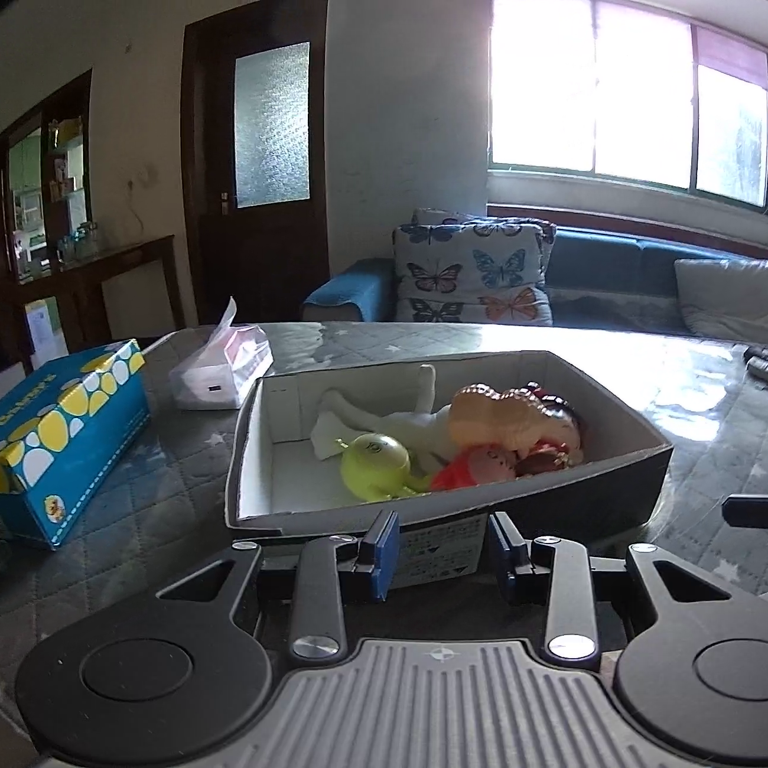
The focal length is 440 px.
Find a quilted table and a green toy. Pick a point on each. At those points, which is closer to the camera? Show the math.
Quilted table: at (146, 473), depth ≈ 34.1 cm
Green toy: at (376, 464), depth ≈ 29.4 cm
Depths: 29.4 < 34.1
Closer to the camera: green toy
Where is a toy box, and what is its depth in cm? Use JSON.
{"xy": [441, 520], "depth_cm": 21.9}
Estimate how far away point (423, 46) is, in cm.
150.0
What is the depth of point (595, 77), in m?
2.049
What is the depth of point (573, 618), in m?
0.070
